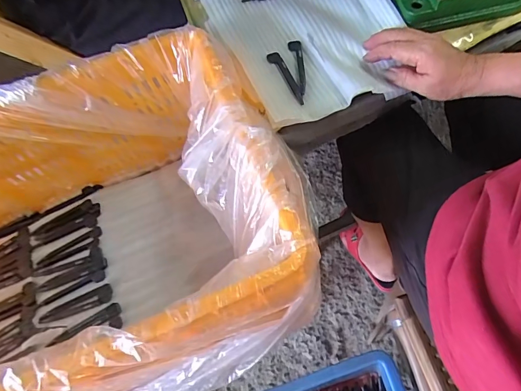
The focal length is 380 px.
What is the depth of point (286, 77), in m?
0.470
